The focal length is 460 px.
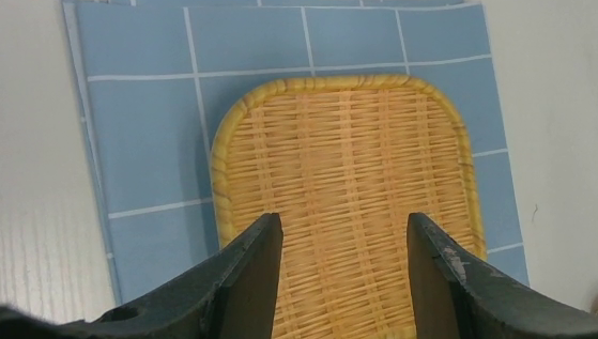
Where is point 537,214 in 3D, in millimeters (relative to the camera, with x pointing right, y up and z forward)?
(218, -41, 401)

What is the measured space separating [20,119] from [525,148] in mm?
385

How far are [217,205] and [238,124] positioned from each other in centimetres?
5.2

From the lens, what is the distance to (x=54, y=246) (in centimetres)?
27.8

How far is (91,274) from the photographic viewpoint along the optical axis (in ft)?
0.927

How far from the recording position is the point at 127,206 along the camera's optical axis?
29.1 cm

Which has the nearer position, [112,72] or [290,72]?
[112,72]

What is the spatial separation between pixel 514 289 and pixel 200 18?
0.285m

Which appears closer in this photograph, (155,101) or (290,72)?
(155,101)

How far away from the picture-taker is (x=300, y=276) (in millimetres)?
311

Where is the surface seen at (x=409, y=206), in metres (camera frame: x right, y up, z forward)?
(0.084, -0.028, 0.344)

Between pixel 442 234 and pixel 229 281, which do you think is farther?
pixel 442 234

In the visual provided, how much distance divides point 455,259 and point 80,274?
9.64 inches

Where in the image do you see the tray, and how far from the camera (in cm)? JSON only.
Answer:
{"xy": [349, 153], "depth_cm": 33.2}

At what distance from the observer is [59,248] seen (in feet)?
0.914

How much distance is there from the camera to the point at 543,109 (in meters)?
0.415

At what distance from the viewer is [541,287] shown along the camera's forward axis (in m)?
0.394

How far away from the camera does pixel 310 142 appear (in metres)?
0.321
